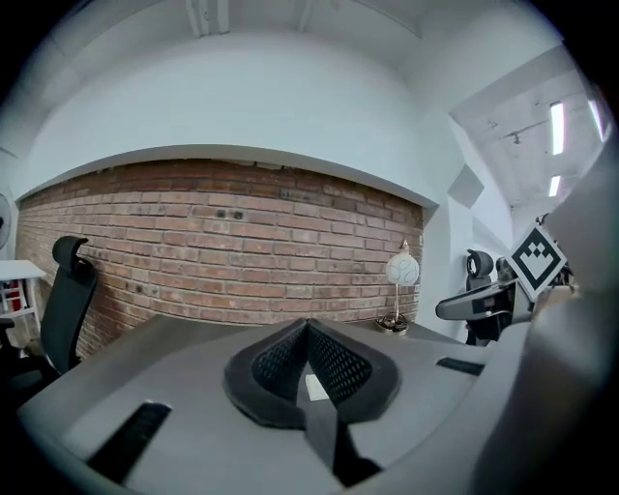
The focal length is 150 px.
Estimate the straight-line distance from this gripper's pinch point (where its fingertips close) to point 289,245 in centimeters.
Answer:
49.1

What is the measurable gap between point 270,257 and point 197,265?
29.5 cm

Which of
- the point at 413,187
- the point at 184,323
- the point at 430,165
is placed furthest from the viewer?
the point at 430,165

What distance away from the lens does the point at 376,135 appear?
0.561 metres

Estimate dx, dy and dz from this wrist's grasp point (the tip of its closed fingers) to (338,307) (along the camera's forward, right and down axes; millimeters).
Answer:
(528, 141, 217)

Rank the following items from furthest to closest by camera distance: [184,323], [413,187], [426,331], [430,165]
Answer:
[430,165] → [413,187] → [426,331] → [184,323]

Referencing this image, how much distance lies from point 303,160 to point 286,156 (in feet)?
0.212

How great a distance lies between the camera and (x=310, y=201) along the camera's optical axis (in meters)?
0.614

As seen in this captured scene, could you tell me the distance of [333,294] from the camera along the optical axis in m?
0.632

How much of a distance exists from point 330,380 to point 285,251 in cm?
52.6

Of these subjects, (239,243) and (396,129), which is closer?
(239,243)

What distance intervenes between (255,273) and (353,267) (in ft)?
1.413

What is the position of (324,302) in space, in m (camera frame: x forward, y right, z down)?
(0.621, 0.079, 0.234)

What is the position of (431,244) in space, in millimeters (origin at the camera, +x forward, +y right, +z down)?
(720, 751, -31)

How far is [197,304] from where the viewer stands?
19.34 inches

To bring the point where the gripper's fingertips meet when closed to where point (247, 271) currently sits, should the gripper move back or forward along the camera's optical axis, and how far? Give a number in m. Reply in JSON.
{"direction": "forward", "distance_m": 0.437}

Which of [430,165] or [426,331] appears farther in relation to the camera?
[430,165]

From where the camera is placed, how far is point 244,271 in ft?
1.786

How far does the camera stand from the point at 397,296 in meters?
0.574

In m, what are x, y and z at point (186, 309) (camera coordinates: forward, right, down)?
(0.476, -0.495, 0.250)

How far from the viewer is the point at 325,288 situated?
624mm

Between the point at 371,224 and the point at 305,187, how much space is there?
373 millimetres

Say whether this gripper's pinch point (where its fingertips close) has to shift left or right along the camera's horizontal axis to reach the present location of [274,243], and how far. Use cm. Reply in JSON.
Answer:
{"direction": "left", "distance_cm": 13.7}

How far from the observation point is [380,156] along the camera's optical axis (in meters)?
0.557

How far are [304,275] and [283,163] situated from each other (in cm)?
46.0

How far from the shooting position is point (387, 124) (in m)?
0.590
